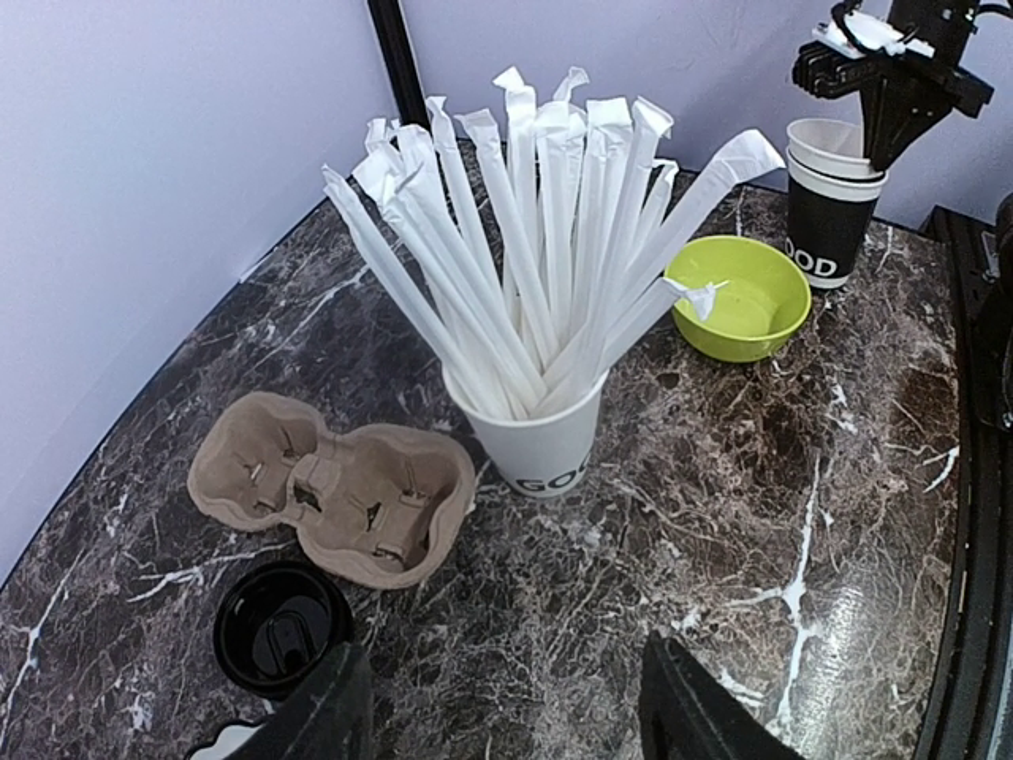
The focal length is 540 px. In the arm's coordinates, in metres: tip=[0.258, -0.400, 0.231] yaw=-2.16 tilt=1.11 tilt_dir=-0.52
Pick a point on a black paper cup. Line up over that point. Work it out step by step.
Black paper cup: at (831, 206)
Going straight down, the gripper lands at: (561, 727)
Error right in the image: about 0.242 m
Error up in the image: about 0.305 m
Image right, in the arm's axes = (cos(yaw), sin(yaw)) = (cos(-2.16), sin(-2.16)) = (-0.556, -0.831)
Image up, in the arm's axes = (-sin(yaw), cos(yaw)) = (0.831, -0.556)
Move = error right * image right + error up * image up = 0.242 * (-0.556, -0.831) + 0.305 * (0.831, -0.556) = (0.119, -0.371) m
New position = tip + move = (0.258, -0.400) + (0.119, -0.371) = (0.377, -0.771) m
Length of the move = sqrt(0.119^2 + (-0.371)^2) = 0.390 m
Lined up to begin with (within 0.02 m)? 0.390 >= 0.02, so no
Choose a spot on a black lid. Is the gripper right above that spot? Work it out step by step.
Black lid: at (287, 613)
Going straight down, the gripper lands at: (561, 727)
Error right in the image: about -0.168 m
Error up in the image: about 0.067 m
Image right, in the arm's axes = (cos(yaw), sin(yaw)) = (cos(-2.16), sin(-2.16)) = (-0.556, -0.831)
Image up, in the arm's axes = (-sin(yaw), cos(yaw)) = (0.831, -0.556)
Move = error right * image right + error up * image up = -0.168 * (-0.556, -0.831) + 0.067 * (0.831, -0.556) = (0.149, 0.102) m
New position = tip + move = (0.258, -0.400) + (0.149, 0.102) = (0.407, -0.298) m
Length of the move = sqrt(0.149^2 + 0.102^2) = 0.181 m
Lined up (within 0.02 m)? 0.181 >= 0.02, so no
